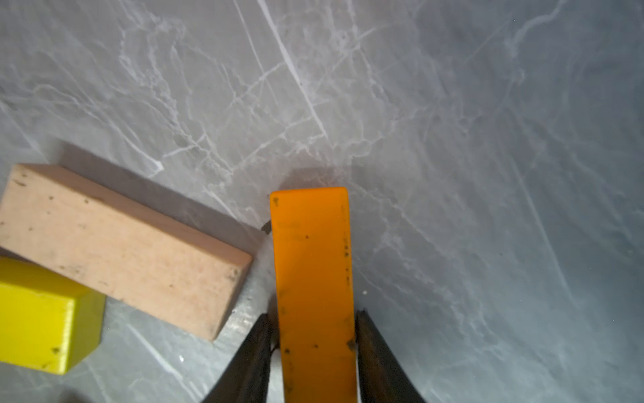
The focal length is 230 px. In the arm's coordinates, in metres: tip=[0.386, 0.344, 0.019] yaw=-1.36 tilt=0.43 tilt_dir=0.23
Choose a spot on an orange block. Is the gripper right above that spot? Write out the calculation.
Orange block: at (310, 251)
Going straight down, the gripper lands at: (316, 326)
Gap right in the picture ~ -0.002 m
Gap up in the picture ~ 0.033 m
Picture right, in the arm's axes = (cos(yaw), sin(yaw)) = (cos(-1.36), sin(-1.36)) = (0.209, -0.978)
Picture up, in the arm's axes = (-sin(yaw), cos(yaw)) = (0.978, 0.209)
Move = gap right * picture right + gap up * picture up = -0.002 * (0.209, -0.978) + 0.033 * (0.978, 0.209) = (0.032, 0.009) m
New position = tip + move = (0.386, 0.344) + (0.032, 0.009) = (0.418, 0.353) m
Distance to move = sqrt(0.032**2 + 0.009**2) = 0.033 m
Lined up (within 0.02 m)? 0.033 >= 0.02, so no
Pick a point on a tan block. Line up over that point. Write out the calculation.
Tan block: at (121, 251)
Going straight down, the gripper lands at: (316, 326)
Gap right in the picture ~ -0.073 m
Gap up in the picture ~ 0.031 m
Picture right, in the arm's axes = (cos(yaw), sin(yaw)) = (cos(-1.36), sin(-1.36)) = (0.209, -0.978)
Picture up, in the arm's axes = (-sin(yaw), cos(yaw)) = (0.978, 0.209)
Move = gap right * picture right + gap up * picture up = -0.073 * (0.209, -0.978) + 0.031 * (0.978, 0.209) = (0.015, 0.078) m
New position = tip + move = (0.386, 0.344) + (0.015, 0.078) = (0.401, 0.422) m
Distance to move = sqrt(0.015**2 + 0.078**2) = 0.079 m
Lined up before moving (within 0.02 m)? 0.079 >= 0.02, so no
